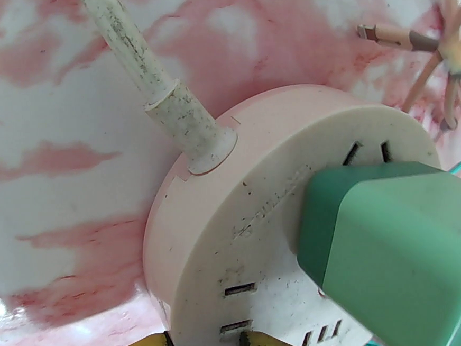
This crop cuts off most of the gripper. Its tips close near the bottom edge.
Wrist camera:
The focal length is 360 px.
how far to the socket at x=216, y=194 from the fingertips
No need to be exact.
approx. 0.05 meters

